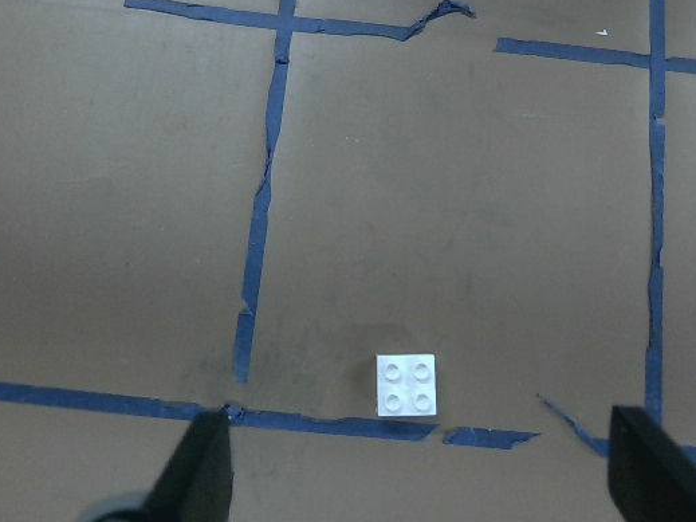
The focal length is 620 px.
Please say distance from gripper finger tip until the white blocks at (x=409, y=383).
About 18 cm
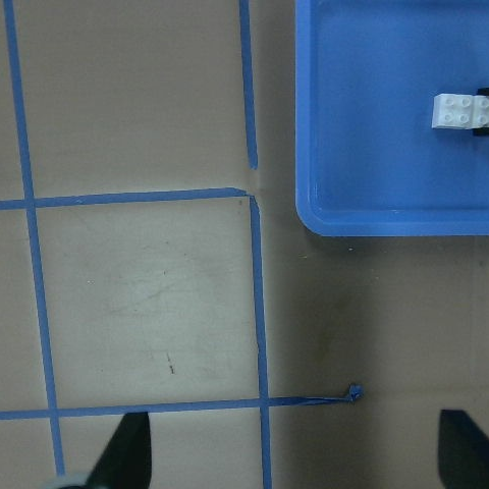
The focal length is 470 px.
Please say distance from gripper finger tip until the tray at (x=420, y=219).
About 37 cm
